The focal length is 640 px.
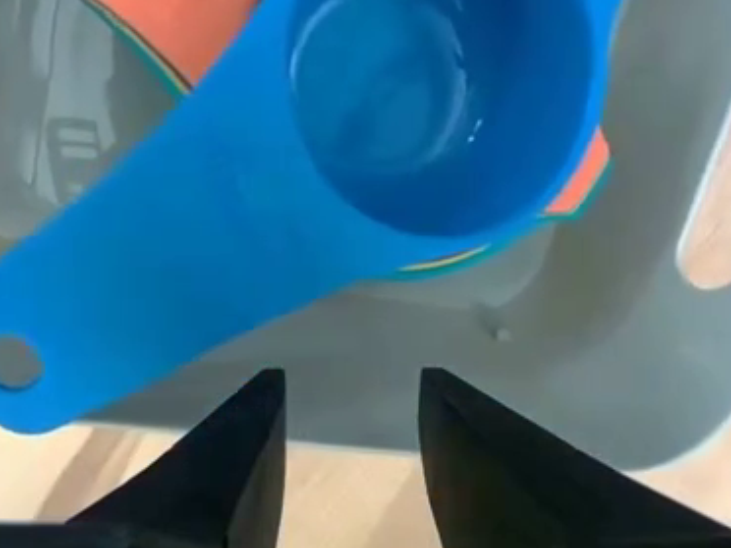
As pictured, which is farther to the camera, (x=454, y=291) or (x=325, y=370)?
(x=454, y=291)

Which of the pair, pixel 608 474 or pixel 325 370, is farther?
pixel 325 370

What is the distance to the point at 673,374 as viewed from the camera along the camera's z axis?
0.16 metres

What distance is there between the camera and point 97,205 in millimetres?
89

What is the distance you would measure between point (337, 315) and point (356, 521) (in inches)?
3.38

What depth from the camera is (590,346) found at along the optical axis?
0.18m

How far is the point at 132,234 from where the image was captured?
0.09m

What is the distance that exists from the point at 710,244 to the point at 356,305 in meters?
0.12

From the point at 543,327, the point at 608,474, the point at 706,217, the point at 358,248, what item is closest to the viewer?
the point at 608,474

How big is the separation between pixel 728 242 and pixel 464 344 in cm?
10.3

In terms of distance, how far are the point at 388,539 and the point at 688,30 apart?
0.19m

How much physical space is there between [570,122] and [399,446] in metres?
0.07

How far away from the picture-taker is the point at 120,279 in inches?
3.69

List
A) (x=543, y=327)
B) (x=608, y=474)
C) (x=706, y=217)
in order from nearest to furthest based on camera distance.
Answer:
(x=608, y=474) → (x=543, y=327) → (x=706, y=217)

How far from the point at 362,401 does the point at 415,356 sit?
4.1cm

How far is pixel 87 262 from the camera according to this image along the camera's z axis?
0.301 feet

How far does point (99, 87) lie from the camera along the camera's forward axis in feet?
0.55

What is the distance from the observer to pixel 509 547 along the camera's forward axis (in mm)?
73

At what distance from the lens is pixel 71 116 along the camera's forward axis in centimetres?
16.8

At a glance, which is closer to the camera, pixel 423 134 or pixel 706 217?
pixel 423 134

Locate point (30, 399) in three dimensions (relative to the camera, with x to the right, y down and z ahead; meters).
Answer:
(-0.056, 0.021, 0.101)

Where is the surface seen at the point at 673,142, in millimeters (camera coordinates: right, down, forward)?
(77, -33, 171)

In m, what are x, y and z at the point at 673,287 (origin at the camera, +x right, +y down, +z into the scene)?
(0.074, 0.003, 0.163)
